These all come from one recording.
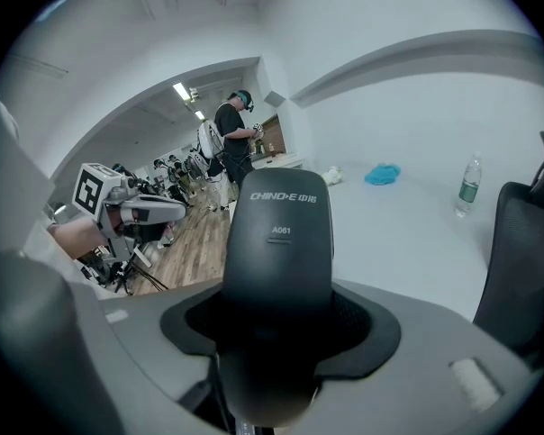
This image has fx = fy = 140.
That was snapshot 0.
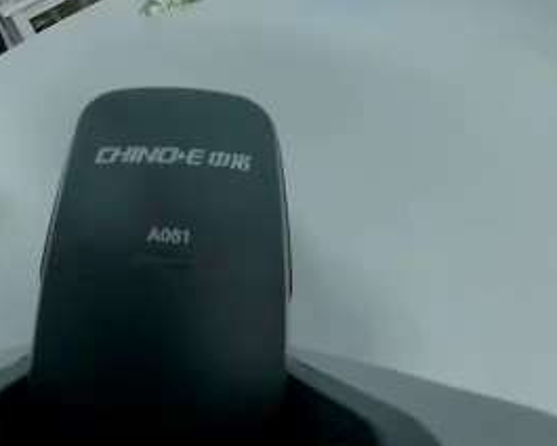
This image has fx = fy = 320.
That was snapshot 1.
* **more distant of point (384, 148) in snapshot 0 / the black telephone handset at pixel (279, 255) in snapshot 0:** Point (384, 148) in snapshot 0.
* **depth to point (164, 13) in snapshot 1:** 41 cm.
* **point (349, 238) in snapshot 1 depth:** 18 cm.
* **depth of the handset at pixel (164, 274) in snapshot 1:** 7 cm.
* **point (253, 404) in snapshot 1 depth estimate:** 7 cm.
